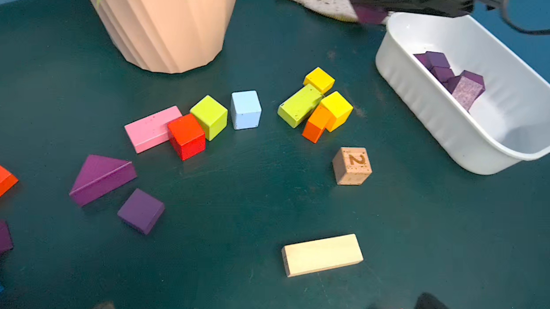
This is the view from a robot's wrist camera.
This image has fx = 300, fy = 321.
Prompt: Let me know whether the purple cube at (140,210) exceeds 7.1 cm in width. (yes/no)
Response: No.

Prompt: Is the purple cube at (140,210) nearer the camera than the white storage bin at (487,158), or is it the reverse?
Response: Going with the purple cube.

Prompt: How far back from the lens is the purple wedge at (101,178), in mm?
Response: 272 mm, roughly.

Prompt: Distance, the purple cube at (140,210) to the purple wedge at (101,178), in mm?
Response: 45 mm

